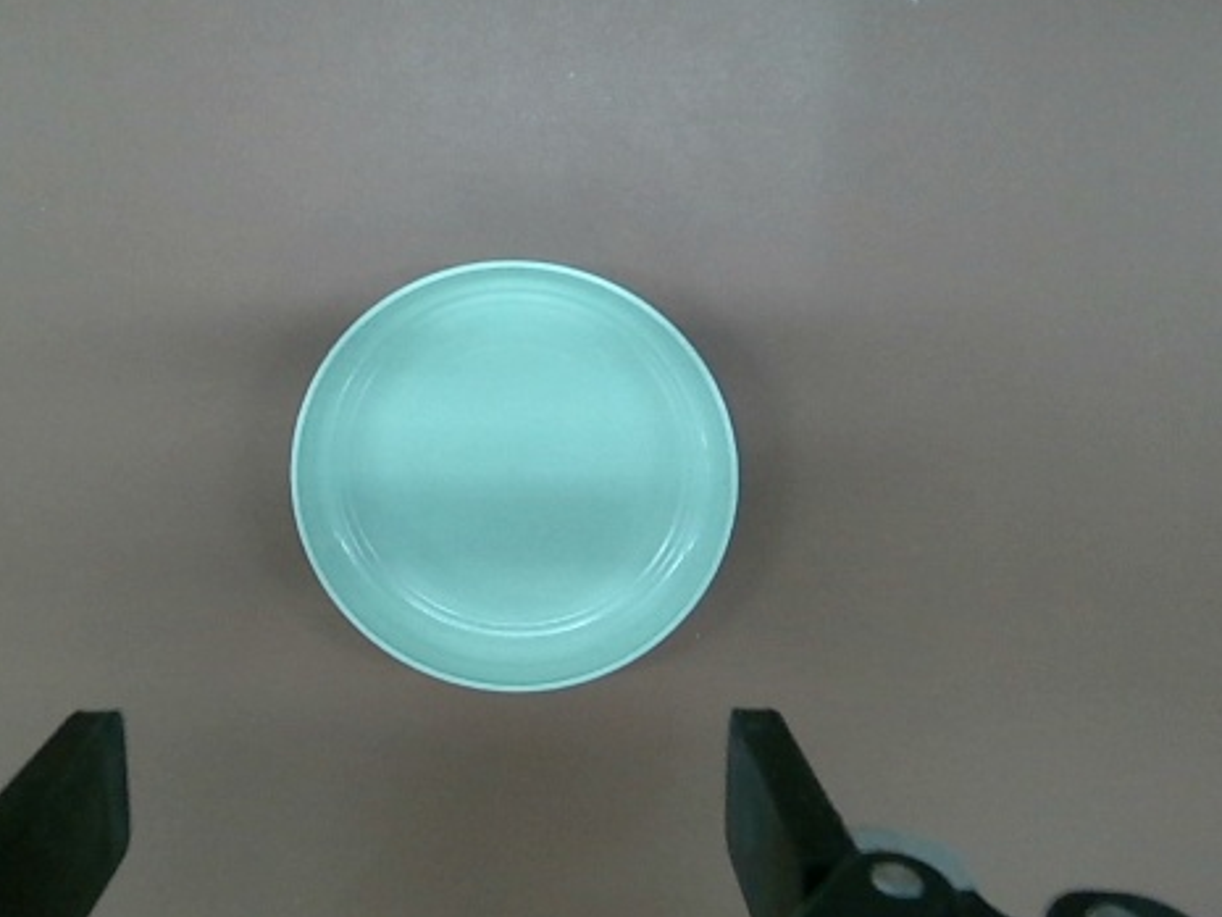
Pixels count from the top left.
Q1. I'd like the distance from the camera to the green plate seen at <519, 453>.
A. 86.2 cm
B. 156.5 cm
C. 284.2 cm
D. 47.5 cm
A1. D.

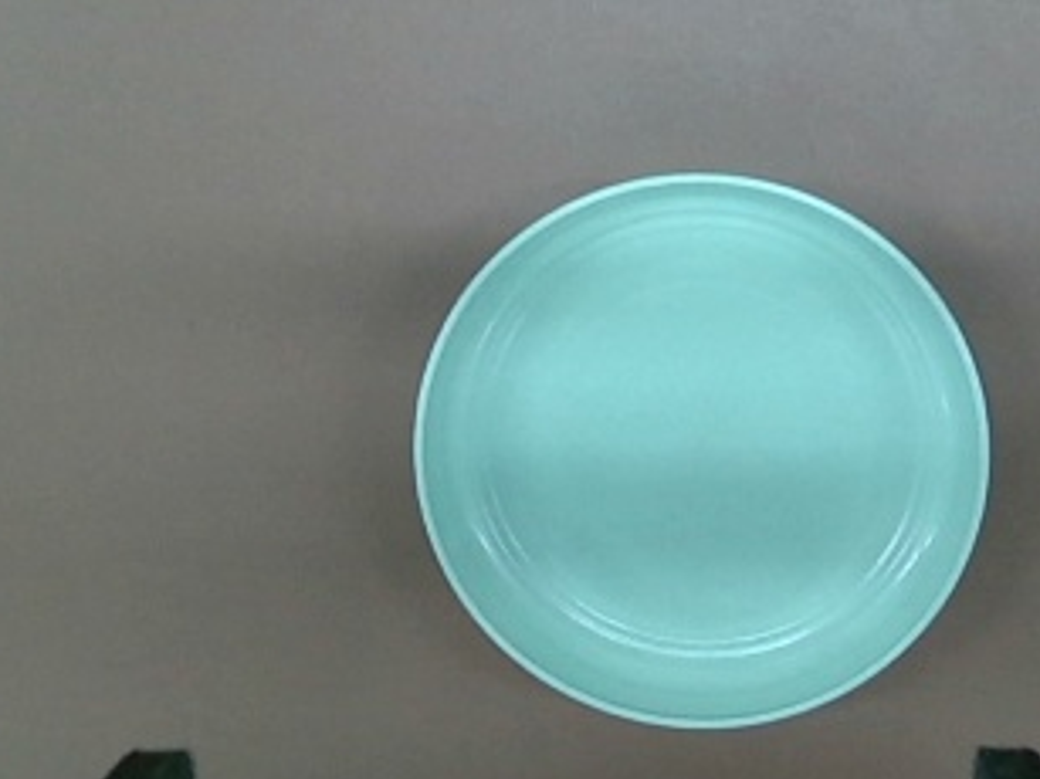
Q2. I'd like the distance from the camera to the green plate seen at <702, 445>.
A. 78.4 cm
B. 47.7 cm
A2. B.

